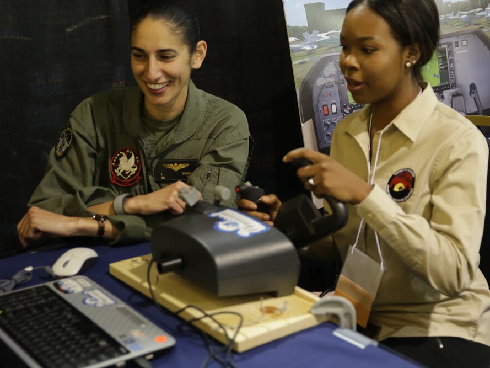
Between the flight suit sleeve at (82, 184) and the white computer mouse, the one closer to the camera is the white computer mouse.
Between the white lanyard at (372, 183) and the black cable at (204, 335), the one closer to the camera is the black cable.
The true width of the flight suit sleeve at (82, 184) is 0.5 feet.
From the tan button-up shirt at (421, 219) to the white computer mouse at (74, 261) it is 2.0 feet.
